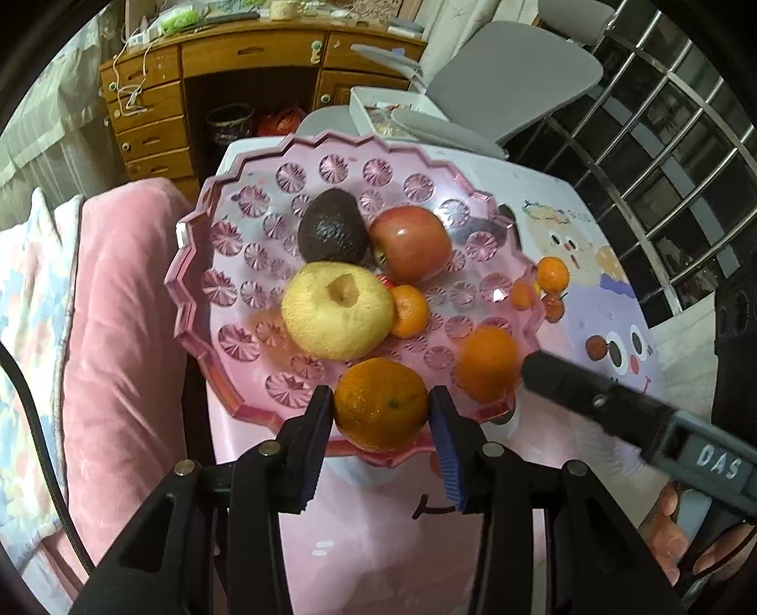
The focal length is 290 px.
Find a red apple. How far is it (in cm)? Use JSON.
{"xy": [411, 240], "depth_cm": 20.9}
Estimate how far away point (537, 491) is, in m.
0.06
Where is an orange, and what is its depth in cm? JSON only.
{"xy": [379, 396], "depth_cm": 10.8}
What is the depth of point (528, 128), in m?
0.69
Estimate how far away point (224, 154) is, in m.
1.08
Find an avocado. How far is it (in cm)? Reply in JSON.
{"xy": [332, 231], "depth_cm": 20.4}
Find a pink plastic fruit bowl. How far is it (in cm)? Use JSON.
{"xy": [237, 257], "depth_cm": 19.9}
